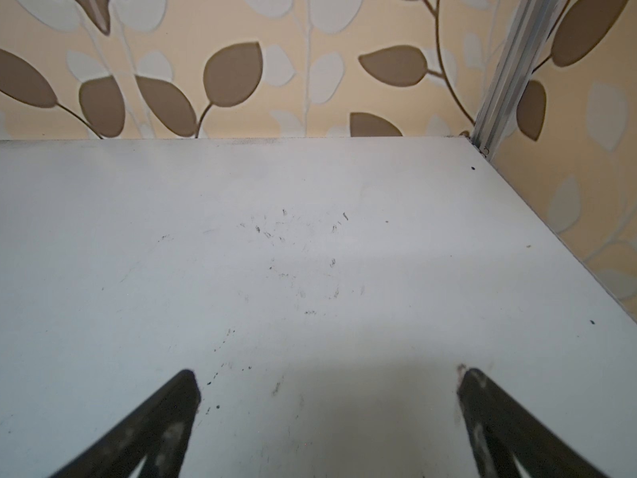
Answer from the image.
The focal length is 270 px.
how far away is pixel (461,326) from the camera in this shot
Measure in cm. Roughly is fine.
Its depth is about 21 centimeters.
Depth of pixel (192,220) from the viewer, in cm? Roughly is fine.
Depth: 31 centimeters.
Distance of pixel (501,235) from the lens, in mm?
Estimated at 281 millimeters.
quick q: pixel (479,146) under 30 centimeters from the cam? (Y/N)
N
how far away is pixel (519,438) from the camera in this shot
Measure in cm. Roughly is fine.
Its depth is about 7 centimeters.
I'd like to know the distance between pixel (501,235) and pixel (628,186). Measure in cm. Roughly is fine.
About 14 centimeters apart.
